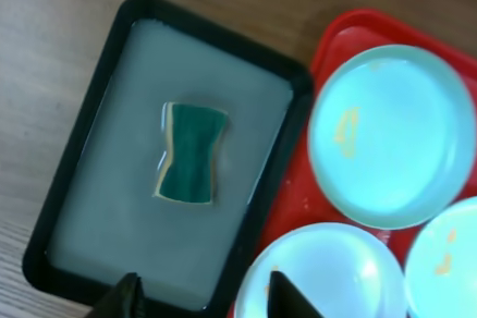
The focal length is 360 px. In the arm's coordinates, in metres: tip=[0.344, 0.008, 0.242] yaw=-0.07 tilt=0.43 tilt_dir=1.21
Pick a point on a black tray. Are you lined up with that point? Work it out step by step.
Black tray: at (113, 225)
Spot straight below the gripper: (172, 193)
Gap right in the image ≈ -0.055 m
Gap up in the image ≈ -0.035 m
Image right, in the arm's axes = (cos(yaw), sin(yaw)) = (cos(-0.07), sin(-0.07)) = (0.998, -0.070)
Image up, in the arm's axes = (-sin(yaw), cos(yaw)) = (0.070, 0.998)
Move = gap right × image right + gap up × image up = -0.055 × (0.998, -0.070) + (-0.035) × (0.070, 0.998) = (-0.057, -0.031) m
Target = tip + move = (0.344, 0.008) + (-0.057, -0.031) = (0.287, -0.023) m
Length of the move = √((-0.057)² + (-0.031)²) = 0.065 m
Lined up (within 0.02 m)? 0.065 ≥ 0.02, so no
